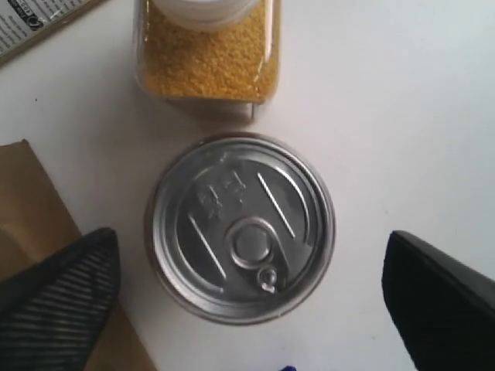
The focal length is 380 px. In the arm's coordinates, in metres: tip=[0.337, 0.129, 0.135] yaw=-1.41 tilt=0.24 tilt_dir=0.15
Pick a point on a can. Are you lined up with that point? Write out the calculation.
Can: at (240, 223)
Spot straight below the gripper: (249, 247)
Offset right in the picture ≈ -0.003 m
Offset up in the picture ≈ 0.010 m
Picture right, in the arm's axes = (cos(yaw), sin(yaw)) = (cos(-1.41), sin(-1.41)) = (0.160, -0.987)
Picture up, in the arm's axes = (-sin(yaw), cos(yaw)) = (0.987, 0.160)
Move = offset right × picture right + offset up × picture up = -0.003 × (0.160, -0.987) + 0.010 × (0.987, 0.160) = (0.009, 0.005) m
Target = tip + move = (0.337, 0.129) + (0.009, 0.005) = (0.346, 0.134) m
Distance to move = √(0.009² + 0.005²) = 0.010 m
Lined up (within 0.02 m)? 0.010 < 0.02, so yes
